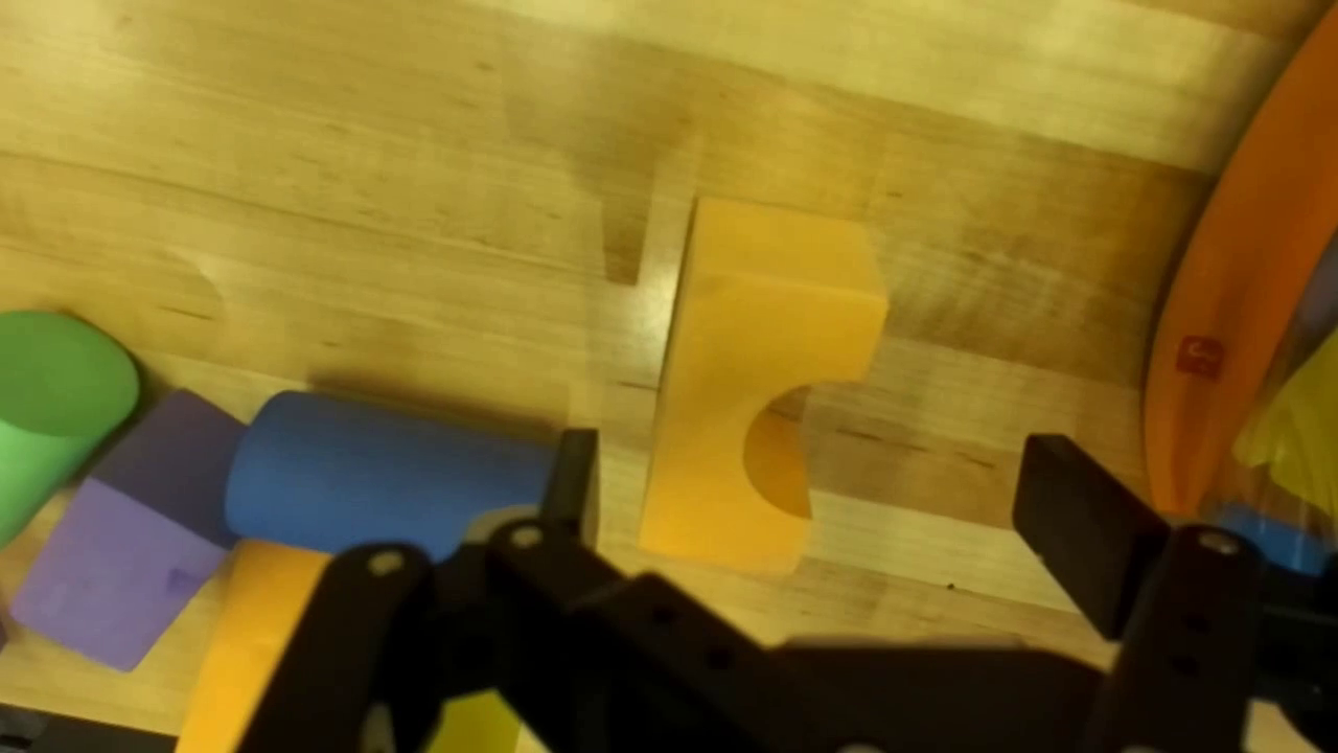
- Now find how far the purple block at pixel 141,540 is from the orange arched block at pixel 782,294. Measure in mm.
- approximately 171 millimeters
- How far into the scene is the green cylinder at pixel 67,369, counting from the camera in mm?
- approximately 190 millimeters
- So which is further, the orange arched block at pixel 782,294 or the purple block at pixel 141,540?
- the purple block
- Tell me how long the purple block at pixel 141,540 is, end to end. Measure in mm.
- approximately 80 millimeters
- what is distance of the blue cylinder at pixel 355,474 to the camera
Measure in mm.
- approximately 180 millimeters
